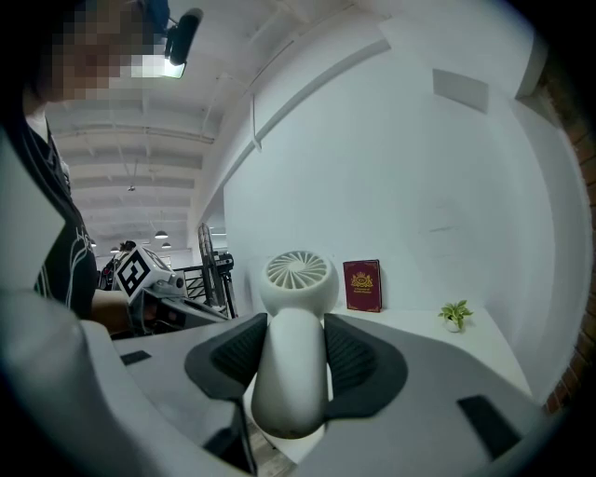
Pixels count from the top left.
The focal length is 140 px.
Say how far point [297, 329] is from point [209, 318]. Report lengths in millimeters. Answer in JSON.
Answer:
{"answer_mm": 150}
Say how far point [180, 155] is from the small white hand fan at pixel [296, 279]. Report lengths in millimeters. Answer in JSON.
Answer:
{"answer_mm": 4201}
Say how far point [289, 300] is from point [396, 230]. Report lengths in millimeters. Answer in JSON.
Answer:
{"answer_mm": 557}
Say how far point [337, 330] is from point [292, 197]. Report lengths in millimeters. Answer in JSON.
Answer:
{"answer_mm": 865}
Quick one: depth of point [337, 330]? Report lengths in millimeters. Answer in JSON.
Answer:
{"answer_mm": 83}
